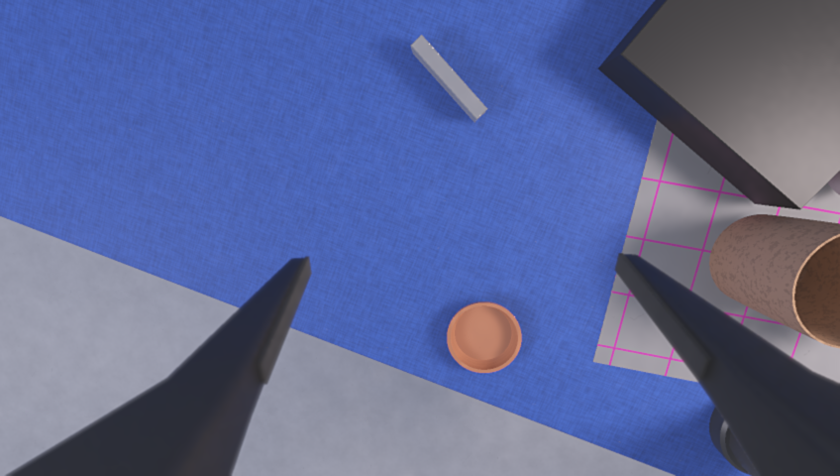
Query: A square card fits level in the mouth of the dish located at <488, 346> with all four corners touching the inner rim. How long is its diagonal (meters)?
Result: 0.066
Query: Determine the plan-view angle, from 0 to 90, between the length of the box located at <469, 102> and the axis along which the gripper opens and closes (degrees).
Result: 48
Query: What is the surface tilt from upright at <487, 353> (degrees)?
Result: 89
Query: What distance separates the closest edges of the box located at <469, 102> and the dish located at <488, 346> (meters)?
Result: 0.170
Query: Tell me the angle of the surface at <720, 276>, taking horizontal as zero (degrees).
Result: 88
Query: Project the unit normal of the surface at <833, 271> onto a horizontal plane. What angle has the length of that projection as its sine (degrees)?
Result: 89
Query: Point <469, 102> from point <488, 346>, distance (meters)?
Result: 0.237
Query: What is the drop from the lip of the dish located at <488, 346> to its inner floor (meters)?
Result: 0.013
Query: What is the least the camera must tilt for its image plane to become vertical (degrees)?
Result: 80
